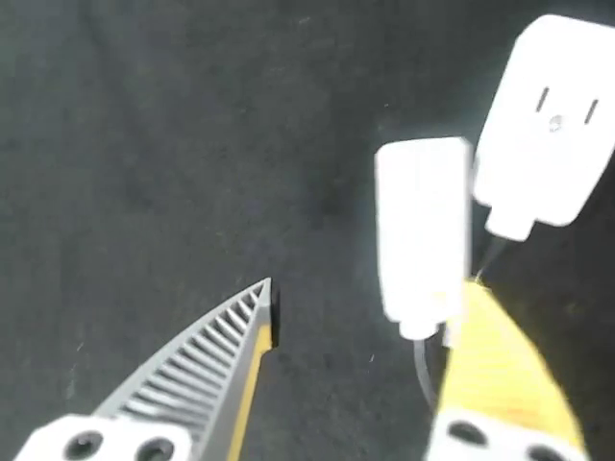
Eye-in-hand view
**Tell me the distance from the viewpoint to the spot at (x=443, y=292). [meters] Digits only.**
0.124

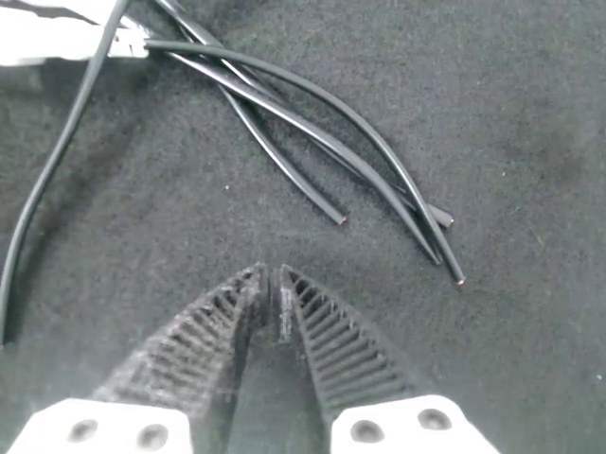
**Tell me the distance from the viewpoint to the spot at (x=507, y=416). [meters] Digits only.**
0.137

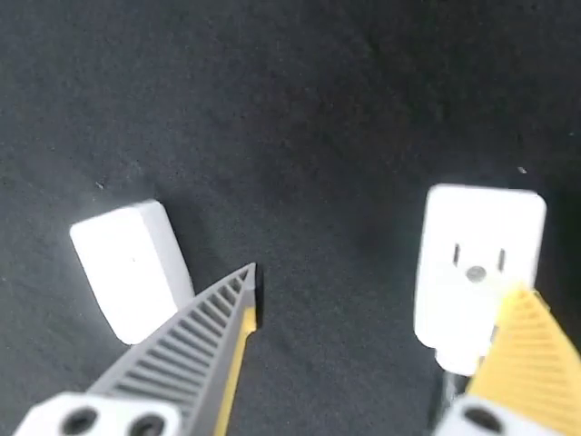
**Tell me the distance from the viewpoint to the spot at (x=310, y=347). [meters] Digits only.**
0.160

